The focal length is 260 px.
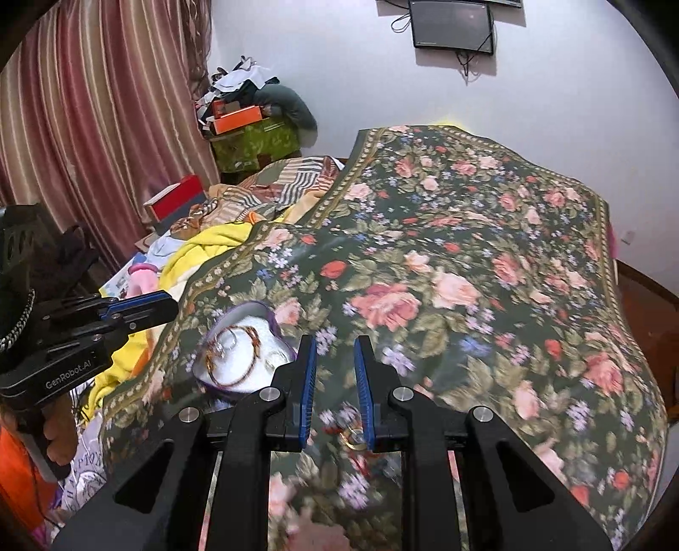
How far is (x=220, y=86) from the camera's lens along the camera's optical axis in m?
1.18

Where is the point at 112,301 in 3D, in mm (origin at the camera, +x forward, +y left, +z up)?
(143, 161, -16)

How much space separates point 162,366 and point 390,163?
60.5 centimetres

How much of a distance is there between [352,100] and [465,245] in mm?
1403

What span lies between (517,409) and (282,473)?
198 mm

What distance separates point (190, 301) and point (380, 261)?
0.26 meters

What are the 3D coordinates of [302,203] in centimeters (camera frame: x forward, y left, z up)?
(60.9, 6.7, 18.6)

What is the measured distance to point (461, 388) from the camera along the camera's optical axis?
0.18 m

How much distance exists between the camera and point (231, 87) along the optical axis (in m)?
1.18

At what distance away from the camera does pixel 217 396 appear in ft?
0.73

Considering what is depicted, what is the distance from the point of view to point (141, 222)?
1.37 metres

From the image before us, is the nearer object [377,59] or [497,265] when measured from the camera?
[497,265]

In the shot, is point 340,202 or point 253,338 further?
point 340,202

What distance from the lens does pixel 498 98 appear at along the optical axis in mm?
858

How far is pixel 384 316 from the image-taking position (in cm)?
24.0

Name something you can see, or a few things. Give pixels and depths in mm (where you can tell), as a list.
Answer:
- ring [225,343]
- heart-shaped box [244,360]: 227 mm

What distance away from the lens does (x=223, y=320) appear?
0.25 meters

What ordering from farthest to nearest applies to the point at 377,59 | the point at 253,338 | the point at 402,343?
1. the point at 377,59
2. the point at 253,338
3. the point at 402,343
